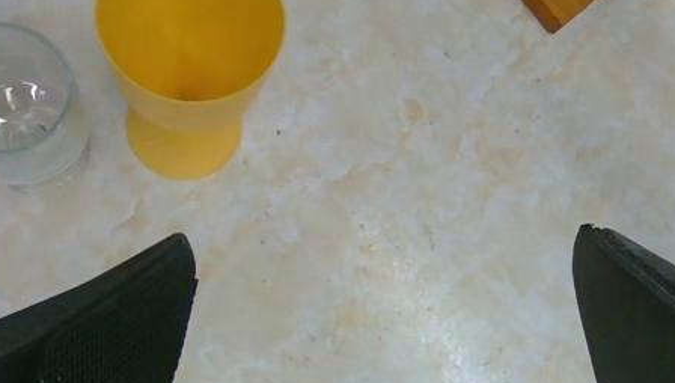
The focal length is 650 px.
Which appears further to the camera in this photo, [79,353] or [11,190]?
[11,190]

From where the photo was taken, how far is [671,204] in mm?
533

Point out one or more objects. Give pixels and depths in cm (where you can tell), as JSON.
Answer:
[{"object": "small clear tumbler", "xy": [2, 101]}, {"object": "yellow cup", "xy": [190, 49], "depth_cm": 37.2}]

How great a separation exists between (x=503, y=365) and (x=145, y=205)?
0.896 feet

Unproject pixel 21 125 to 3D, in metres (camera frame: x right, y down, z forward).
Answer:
(-0.181, -0.038, 0.388)

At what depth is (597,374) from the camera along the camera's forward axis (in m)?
0.13

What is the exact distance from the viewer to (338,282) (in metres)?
0.45

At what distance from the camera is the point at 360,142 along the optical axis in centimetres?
48.0

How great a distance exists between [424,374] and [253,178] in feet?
0.59

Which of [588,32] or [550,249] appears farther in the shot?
[588,32]

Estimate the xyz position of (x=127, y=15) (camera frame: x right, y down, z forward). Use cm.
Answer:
(-10.0, -8.5, 31.8)

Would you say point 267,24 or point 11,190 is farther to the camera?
point 11,190

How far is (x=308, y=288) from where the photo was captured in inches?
17.66

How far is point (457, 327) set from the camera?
1.530 ft

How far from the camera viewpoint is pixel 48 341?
8.9 centimetres

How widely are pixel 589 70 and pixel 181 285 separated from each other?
48.9 centimetres

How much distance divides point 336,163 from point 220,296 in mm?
122

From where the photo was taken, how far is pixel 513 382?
467 mm
